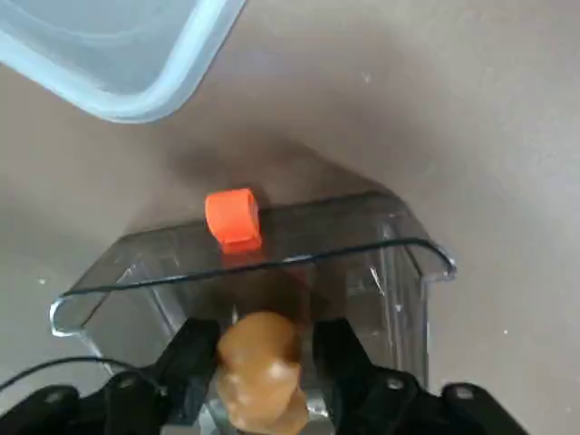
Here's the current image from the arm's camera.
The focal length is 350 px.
The range from the camera to the surface at (95, 83) is 11.9cm.
Measured in 3D, the distance from the surface at (334, 328) to the orange clip at pixel (232, 218) is 5.5cm.
The depth of the surface at (57, 166) exceeds that of the orange clip at pixel (232, 218) by 2.3cm.
The range from the camera to the surface at (484, 81) is 11.5cm.
